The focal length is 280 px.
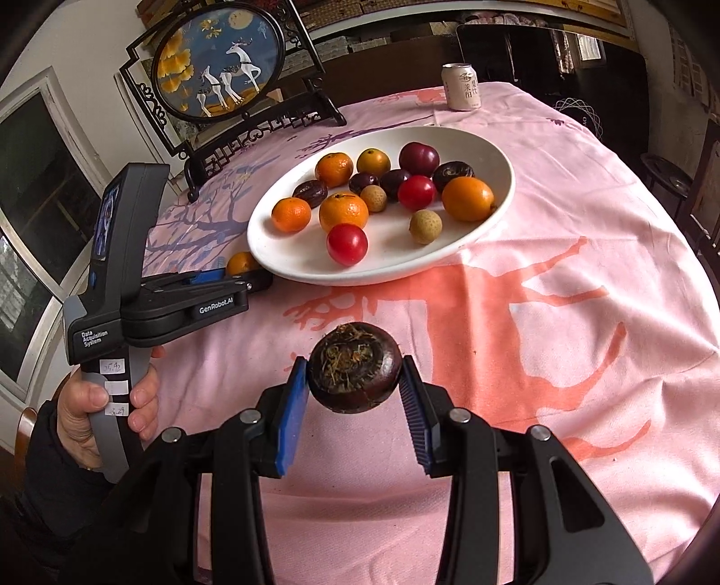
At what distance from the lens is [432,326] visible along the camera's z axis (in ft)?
0.55

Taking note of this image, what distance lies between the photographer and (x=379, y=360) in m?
0.11

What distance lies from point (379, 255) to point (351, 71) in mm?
1181

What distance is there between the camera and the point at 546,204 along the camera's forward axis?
190mm

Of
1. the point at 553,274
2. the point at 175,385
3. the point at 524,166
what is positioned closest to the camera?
the point at 553,274

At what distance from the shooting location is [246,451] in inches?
2.44

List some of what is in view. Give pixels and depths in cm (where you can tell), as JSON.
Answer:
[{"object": "dark brown water chestnut", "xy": [354, 372]}, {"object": "drink can", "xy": [460, 87], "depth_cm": 35.4}]

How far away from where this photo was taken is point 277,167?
1.345 ft

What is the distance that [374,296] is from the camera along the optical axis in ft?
0.64

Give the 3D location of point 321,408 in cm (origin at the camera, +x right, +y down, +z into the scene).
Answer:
(-2.0, 6.9, 15.6)

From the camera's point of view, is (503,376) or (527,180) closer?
(503,376)

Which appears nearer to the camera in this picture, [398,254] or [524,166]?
[398,254]

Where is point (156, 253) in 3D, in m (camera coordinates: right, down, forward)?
(-0.379, -0.077, 0.424)

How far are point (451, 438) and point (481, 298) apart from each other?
0.11 meters

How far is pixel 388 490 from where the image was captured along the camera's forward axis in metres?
0.11

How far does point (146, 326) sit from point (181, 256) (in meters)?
0.30

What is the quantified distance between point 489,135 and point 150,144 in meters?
1.61

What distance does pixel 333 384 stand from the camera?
4.09 inches
